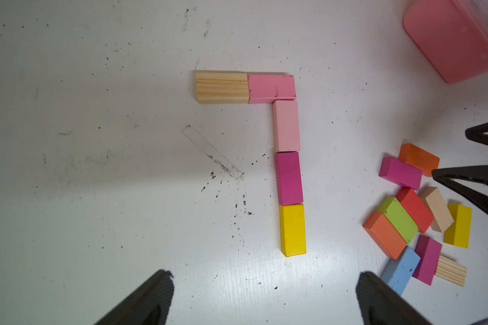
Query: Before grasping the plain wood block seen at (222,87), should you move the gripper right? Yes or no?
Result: no
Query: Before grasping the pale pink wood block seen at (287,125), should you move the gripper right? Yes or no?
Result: yes
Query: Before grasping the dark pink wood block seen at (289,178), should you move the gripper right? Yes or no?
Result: yes
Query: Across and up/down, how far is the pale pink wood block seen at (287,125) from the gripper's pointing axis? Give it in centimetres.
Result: You'd move 2.7 centimetres right and 2.7 centimetres up.
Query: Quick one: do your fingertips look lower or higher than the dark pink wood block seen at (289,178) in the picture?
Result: The fingertips are lower in the picture.
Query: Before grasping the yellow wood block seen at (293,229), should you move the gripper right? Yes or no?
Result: yes
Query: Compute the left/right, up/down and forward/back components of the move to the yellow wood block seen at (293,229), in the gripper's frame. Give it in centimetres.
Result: You'd move 3.4 centimetres right, 7.8 centimetres down and 11.8 centimetres forward.
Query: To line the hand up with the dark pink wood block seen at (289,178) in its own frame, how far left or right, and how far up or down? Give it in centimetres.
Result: Move 2.9 centimetres right and 2.6 centimetres down.
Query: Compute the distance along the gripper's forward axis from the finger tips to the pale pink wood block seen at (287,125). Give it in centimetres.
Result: It's 17.6 centimetres.
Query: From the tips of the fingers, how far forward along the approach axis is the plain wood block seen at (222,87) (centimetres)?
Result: 17.9 centimetres or so.
